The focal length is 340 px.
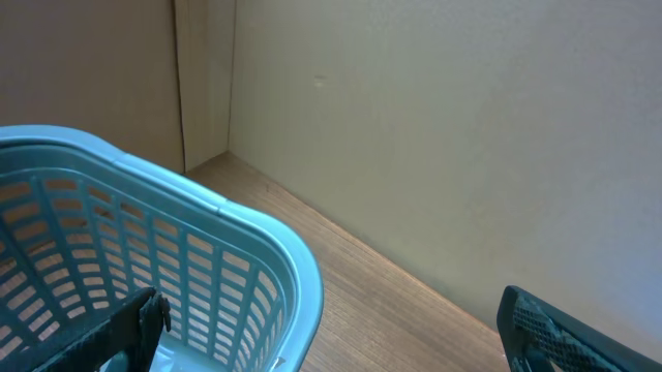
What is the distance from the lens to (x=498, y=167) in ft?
1.47

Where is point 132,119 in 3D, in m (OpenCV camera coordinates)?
(-0.311, -0.106, 0.521)

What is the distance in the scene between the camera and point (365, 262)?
620mm

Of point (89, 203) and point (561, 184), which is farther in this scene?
point (561, 184)

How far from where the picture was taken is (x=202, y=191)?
0.897ft

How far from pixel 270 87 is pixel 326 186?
0.21 m

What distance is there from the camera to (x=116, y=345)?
76 mm

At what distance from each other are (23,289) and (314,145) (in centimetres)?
43.3

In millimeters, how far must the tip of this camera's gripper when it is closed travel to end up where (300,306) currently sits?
131

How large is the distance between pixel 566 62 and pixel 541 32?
41 millimetres

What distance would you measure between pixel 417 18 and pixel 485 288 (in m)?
0.43

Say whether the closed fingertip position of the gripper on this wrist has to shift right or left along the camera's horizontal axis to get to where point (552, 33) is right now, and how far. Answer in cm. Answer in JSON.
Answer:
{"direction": "right", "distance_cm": 23.3}

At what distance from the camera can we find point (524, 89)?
1.268 feet

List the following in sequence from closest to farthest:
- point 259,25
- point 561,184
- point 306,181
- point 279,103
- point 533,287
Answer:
1. point 561,184
2. point 533,287
3. point 259,25
4. point 279,103
5. point 306,181

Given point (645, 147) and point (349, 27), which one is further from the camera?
point (349, 27)

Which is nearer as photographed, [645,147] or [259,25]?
[645,147]

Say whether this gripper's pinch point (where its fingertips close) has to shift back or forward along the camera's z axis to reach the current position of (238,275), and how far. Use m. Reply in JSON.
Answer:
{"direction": "forward", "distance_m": 0.194}

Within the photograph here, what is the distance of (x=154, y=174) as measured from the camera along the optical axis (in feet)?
0.90

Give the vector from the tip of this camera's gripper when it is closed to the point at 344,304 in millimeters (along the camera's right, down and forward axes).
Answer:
(23, 158, 452)

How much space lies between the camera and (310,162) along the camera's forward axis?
0.64m

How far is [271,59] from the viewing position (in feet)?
1.87

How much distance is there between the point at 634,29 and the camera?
12.32 inches

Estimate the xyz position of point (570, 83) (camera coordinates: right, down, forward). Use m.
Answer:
(0.259, -0.113, 0.360)

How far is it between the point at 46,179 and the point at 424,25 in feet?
1.41

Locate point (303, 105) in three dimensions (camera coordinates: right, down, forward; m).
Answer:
(-0.048, -0.141, 0.582)

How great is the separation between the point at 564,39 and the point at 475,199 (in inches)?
8.97

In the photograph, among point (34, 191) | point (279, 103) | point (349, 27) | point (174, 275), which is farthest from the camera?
point (279, 103)
